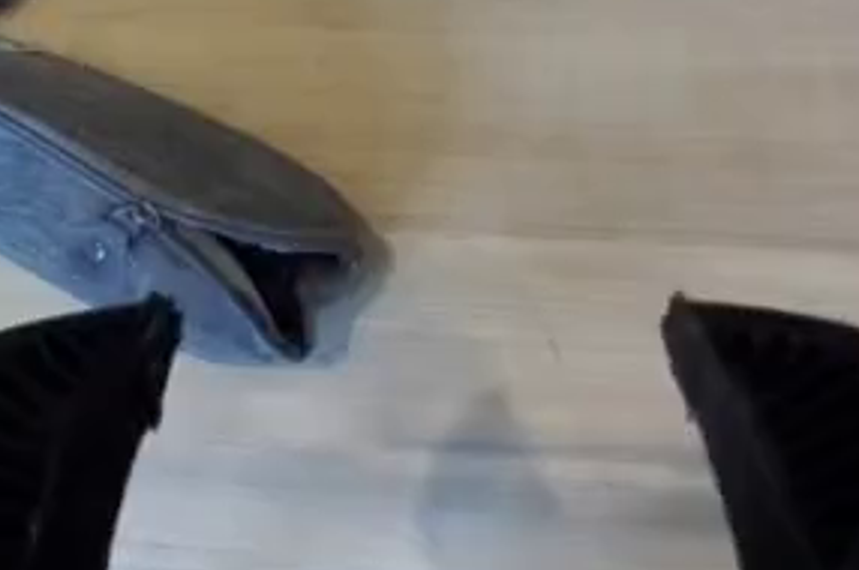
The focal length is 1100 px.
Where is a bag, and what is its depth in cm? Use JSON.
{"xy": [82, 187], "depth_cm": 40.4}
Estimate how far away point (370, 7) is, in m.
0.490
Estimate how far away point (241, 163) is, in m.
0.439
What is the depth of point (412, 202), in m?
0.466
